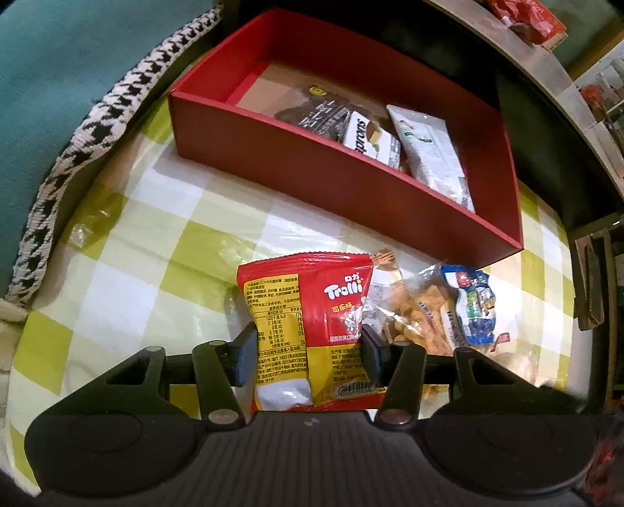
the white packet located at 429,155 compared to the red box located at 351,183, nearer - the red box
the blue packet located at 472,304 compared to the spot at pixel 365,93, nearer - the blue packet located at 472,304
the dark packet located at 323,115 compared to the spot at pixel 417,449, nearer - the spot at pixel 417,449
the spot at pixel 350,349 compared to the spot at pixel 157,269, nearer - the spot at pixel 350,349
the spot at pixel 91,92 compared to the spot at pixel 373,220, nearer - the spot at pixel 91,92
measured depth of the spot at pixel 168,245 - 195 mm
